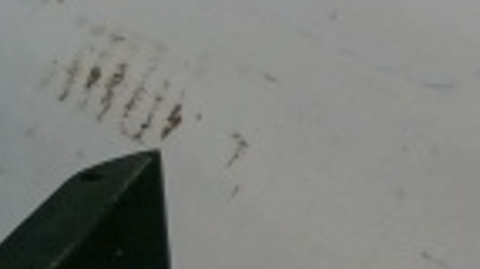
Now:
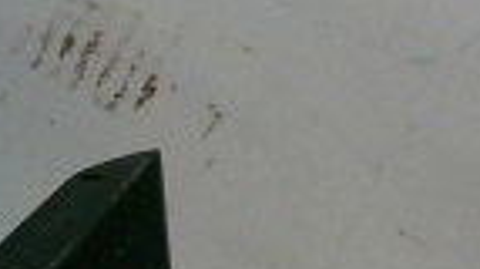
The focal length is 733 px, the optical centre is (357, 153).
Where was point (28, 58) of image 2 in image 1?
[55, 92]
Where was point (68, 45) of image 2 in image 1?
[95, 78]
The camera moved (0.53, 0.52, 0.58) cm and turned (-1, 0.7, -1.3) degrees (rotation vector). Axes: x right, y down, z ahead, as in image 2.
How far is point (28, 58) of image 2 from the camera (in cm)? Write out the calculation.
Same point in image 1: (55, 92)
Lens distortion: small
Corrected for the turn = (55, 92) rotated by (1, -0.7, 1.3) degrees = (46, 72)
Shift in x = 46 - 28 = 18 px
Pixels from centre = 46 - 357 = -311 px
Depth = (focal length · move right - pixels from centre · move ahead) / shift = (733 · 0.53 - (-311) · 0.58) / 18 = (388.49 - (-180.38)) / 18 = 568.87 / 18 = 31.6 cm
